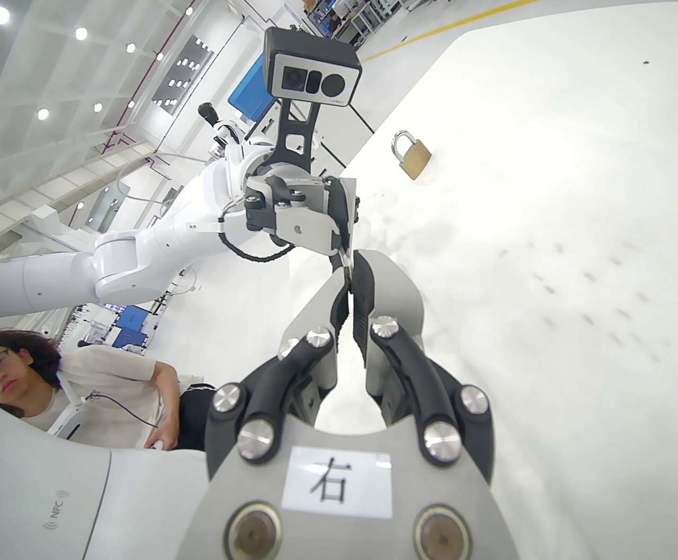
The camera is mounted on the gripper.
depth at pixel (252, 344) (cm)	240
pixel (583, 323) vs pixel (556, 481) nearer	pixel (556, 481)
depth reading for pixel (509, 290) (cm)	20
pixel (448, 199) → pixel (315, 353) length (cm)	27
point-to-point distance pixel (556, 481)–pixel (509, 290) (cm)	12
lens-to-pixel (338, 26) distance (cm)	437
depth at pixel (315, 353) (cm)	8
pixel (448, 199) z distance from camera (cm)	29
